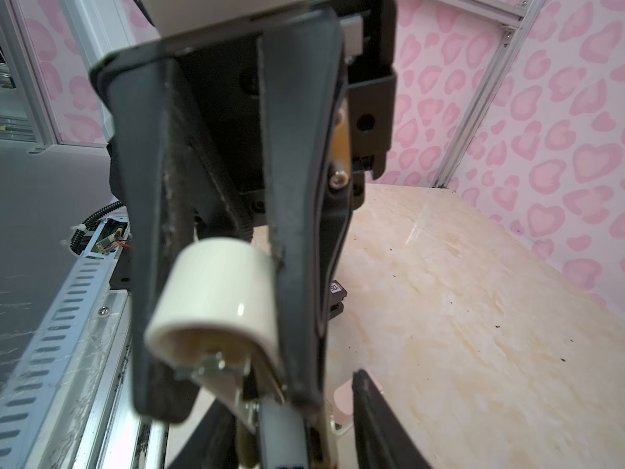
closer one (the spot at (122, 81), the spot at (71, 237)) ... the spot at (122, 81)
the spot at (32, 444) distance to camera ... 18.3cm
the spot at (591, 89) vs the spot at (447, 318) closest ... the spot at (447, 318)
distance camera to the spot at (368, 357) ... 30.9cm
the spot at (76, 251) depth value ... 32.4cm
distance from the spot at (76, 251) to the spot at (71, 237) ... 3.1cm
